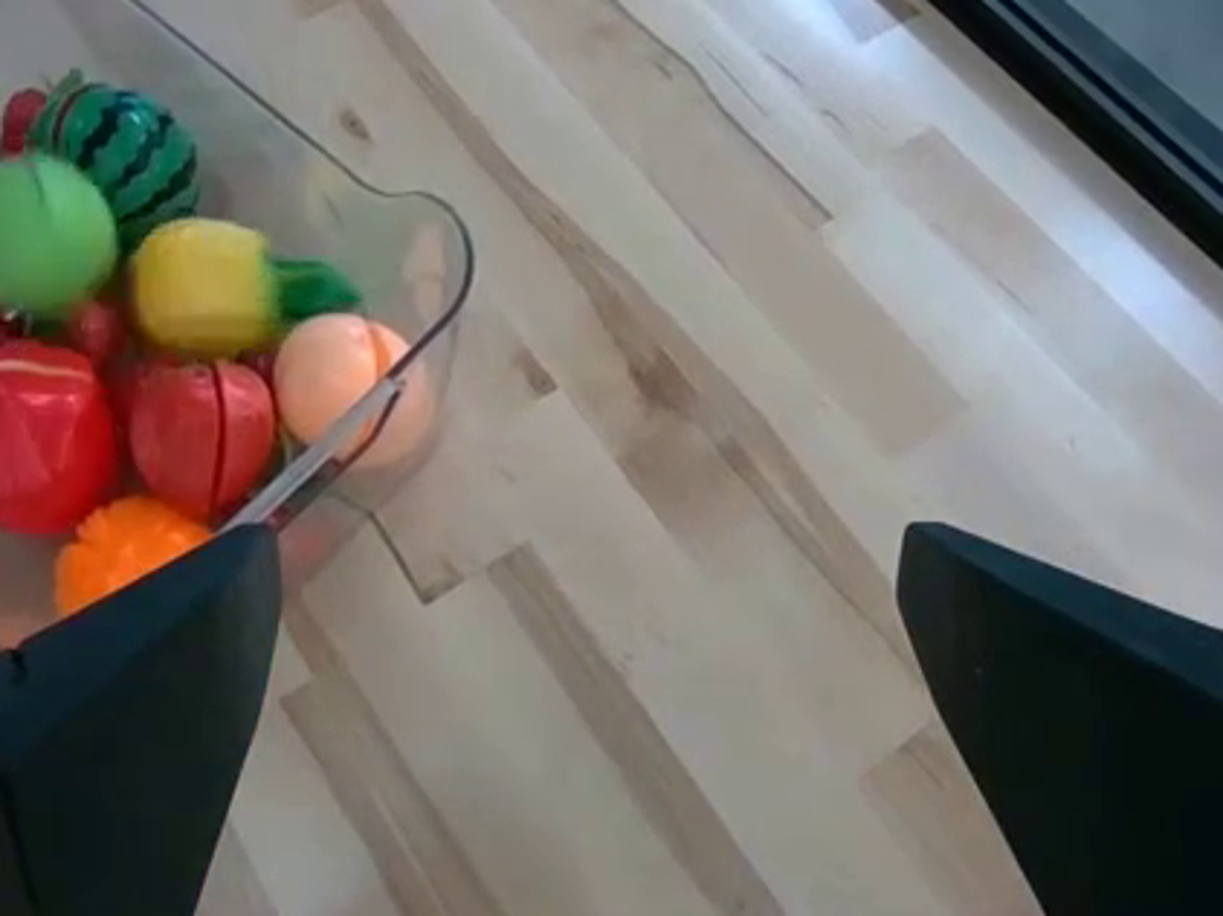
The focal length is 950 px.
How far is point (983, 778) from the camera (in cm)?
9.6
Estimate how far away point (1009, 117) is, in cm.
43.4
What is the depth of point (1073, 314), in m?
0.390
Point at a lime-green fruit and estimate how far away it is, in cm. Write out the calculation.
Pixel: (27, 230)
Edge pixels: (6, 164), (55, 312)
Size in pixels = sqrt((55 - 6)**2 + (312 - 164)**2) = 156 px
Real size ~ 5.0 cm
Depth = focal length * real size / size in pixels = 950 * 5.0 / 156 = 30.4 cm
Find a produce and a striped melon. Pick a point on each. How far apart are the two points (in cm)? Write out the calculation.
Produce: at (221, 294), depth ~ 32.9 cm
Striped melon: at (105, 128), depth ~ 33.2 cm
Gap across the image ~ 7.3 cm
Depth gap = 33.2 - 32.9 = 0.3 cm
Total distance = sqrt(gap across the image**2 + depth gap**2) = sqrt(7.3**2 + 0.3**2) = 7.3 cm
